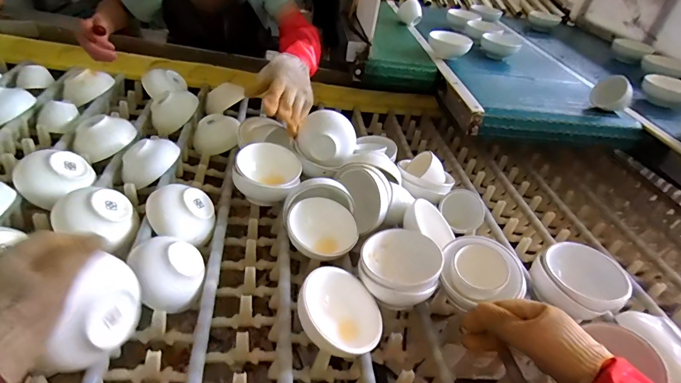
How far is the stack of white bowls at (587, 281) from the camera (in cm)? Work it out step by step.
Opposite edges: (537, 256), (624, 305)
Physical span ~ 15.3 cm
Span in the image = sqrt((624 - 537)**2 + (305 - 256)**2) = 100 px
Focal length ~ 380 px
Distance from the camera = focal length * physical span / span in the image = 380 * 15.3 / 100 = 58.1 cm
